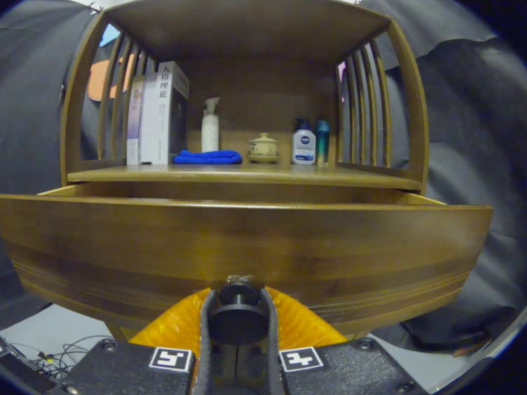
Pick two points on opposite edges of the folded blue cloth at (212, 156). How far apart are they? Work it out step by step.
Physical size: about 14.1 cm
Edges: (175, 156), (241, 156)
Size in the image = 241 - 175 = 66 px
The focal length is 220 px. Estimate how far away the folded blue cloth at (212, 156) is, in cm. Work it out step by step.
Distance from the camera = focal length * physical size / size in the image = 220 * 14.1 / 66 = 47.0 cm
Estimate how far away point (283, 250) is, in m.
0.142
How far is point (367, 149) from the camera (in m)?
0.432
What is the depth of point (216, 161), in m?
0.447
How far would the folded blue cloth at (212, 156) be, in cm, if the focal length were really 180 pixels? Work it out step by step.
Distance from the camera = focal length * physical size / size in the image = 180 * 14.1 / 66 = 38.5 cm
